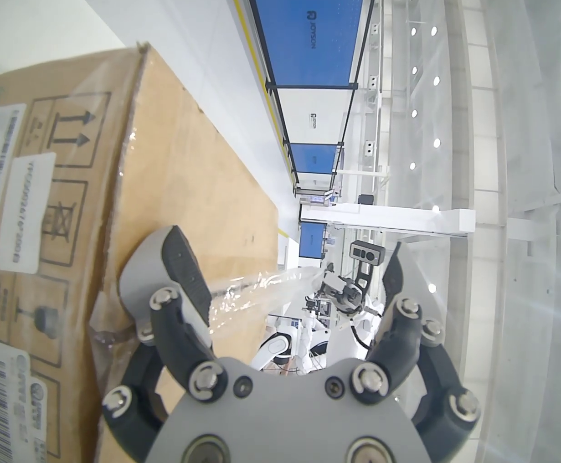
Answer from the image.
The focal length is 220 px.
How far away from the viewer does pixel (335, 31) sit?
[a] 79in
[b] 126in
a
Give the 3D distance separating pixel (64, 404) and pixel (335, 31).
[a] 79in
[b] 112in
b
depth from camera for pixel (249, 91)
[a] 184in
[b] 90in
b
Check if pixel (109, 193) is closer to camera than pixel (234, 90).
[a] Yes
[b] No
a
Quick check: how far is pixel (109, 193) from pixel (249, 91)?
[a] 104in
[b] 229in
a
Work out how far pixel (64, 404) is from the camera's viewpoint.
[a] 14in
[b] 3in
[c] 1in
[d] 7in
b
Quick sanity check: pixel (107, 234) more than 5in out from the camera?
[a] No
[b] Yes
a
